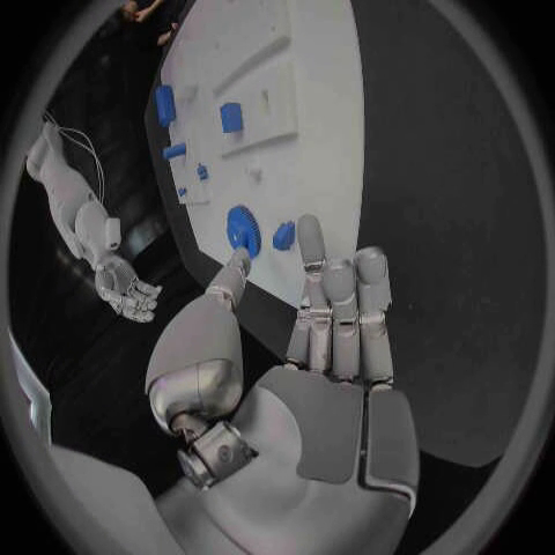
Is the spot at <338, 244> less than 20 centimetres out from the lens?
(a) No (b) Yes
b
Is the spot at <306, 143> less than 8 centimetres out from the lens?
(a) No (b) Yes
a
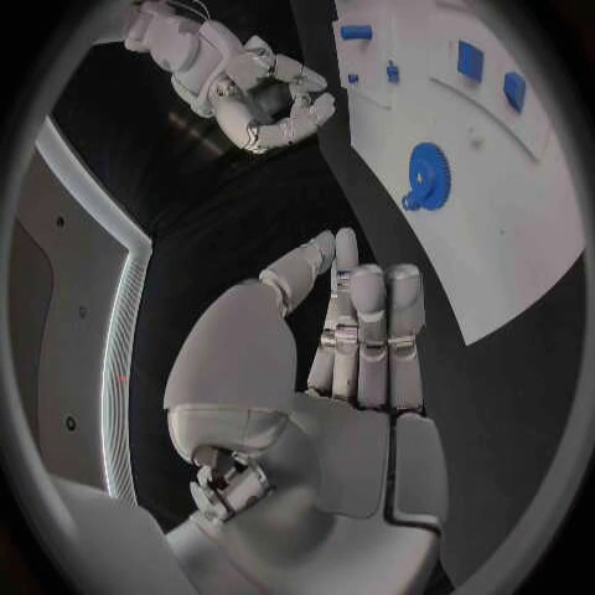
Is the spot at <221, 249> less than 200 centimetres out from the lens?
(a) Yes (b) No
a
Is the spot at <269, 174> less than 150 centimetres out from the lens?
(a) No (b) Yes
b
